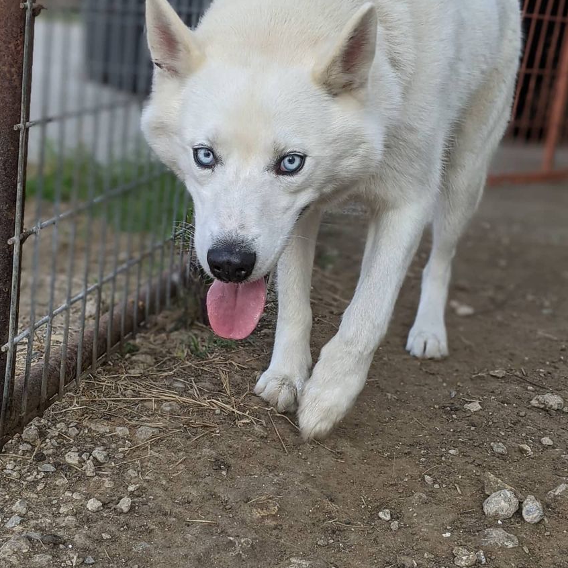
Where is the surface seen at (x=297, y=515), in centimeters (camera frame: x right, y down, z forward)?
(4, 60, 232)

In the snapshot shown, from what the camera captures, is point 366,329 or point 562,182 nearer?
point 366,329

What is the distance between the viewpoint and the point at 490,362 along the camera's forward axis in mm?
3299

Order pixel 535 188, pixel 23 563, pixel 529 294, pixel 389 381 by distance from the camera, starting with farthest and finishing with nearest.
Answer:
pixel 535 188 > pixel 529 294 > pixel 389 381 > pixel 23 563

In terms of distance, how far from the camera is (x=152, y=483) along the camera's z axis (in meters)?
2.42

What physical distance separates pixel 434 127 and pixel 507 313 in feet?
4.81

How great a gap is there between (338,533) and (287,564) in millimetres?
181

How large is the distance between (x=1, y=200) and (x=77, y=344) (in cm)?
64

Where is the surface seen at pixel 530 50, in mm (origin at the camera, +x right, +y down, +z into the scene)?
(1708, -1624, 6270)

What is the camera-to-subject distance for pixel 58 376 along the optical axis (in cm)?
271

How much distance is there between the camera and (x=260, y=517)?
231 centimetres

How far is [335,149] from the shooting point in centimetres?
238

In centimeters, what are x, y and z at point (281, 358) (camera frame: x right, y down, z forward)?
(-1, 24, 282)

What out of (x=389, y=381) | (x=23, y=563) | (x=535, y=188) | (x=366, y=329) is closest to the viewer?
(x=23, y=563)

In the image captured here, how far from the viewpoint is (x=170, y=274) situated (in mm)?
3452

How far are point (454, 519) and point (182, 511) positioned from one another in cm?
71

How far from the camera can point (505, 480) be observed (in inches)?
98.3

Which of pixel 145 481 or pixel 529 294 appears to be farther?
pixel 529 294

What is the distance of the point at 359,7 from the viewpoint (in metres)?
2.45

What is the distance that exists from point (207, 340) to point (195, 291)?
12.5 inches

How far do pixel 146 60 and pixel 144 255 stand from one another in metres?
2.47

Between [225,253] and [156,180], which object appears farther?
[156,180]

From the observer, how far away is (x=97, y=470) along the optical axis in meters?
2.45
